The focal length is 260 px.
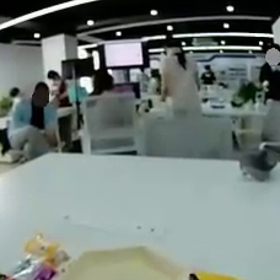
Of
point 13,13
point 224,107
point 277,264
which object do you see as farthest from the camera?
point 13,13

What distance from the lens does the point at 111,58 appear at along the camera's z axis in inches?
116.40

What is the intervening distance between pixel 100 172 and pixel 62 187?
187mm

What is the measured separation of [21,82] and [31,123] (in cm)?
375.6

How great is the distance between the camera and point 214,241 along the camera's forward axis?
0.520m

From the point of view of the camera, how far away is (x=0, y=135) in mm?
2636

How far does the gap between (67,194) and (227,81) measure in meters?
5.469

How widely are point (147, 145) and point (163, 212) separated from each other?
0.644 metres

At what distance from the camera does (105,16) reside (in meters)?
5.367

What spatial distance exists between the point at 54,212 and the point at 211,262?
1.435ft

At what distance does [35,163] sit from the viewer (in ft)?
3.792

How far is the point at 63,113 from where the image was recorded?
4.060 metres

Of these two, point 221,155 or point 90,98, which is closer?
point 221,155

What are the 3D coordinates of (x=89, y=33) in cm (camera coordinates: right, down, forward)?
(-112.5, -252.6, 569.8)

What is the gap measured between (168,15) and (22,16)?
3.015 m

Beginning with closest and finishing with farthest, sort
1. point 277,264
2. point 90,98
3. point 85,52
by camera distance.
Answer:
point 277,264 < point 90,98 < point 85,52

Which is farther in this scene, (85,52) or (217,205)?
(85,52)

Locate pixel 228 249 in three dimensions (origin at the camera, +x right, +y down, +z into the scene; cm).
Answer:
(19.2, 22.2, 48.4)

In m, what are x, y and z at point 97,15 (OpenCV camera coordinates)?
(-0.846, -2.785, 5.258)

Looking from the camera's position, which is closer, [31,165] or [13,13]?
[31,165]

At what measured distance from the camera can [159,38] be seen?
19.028ft

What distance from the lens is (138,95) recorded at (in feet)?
10.185

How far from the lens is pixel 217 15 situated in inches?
199.55
